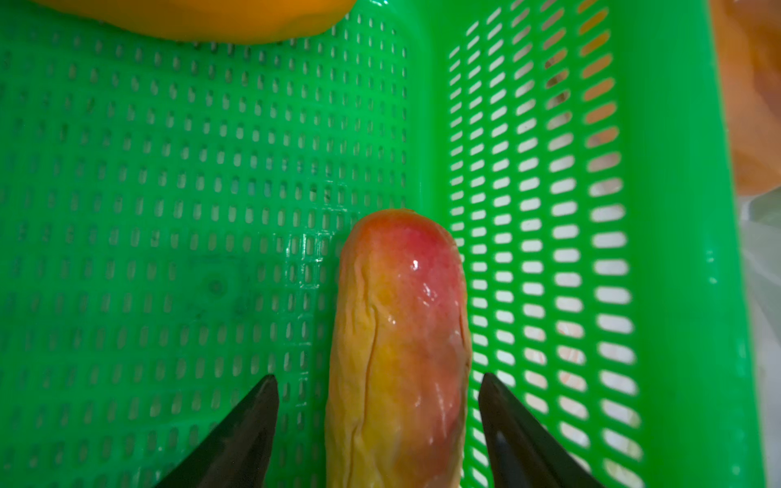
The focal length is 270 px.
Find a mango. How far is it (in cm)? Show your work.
Pixel: (402, 341)
Edge pixels: (332, 346), (471, 357)
Apparent size = sqrt((471 - 332)^2 + (357 - 346)^2) = 139 px
Real size ≈ 5.0 cm
Distance from the camera = focal length * real size / apparent size = 270 * 5.0 / 139 = 9.7 cm
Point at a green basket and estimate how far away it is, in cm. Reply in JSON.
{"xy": [196, 166], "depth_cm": 11.8}
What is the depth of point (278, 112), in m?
0.133
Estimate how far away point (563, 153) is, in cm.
9.8
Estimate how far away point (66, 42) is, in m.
0.107
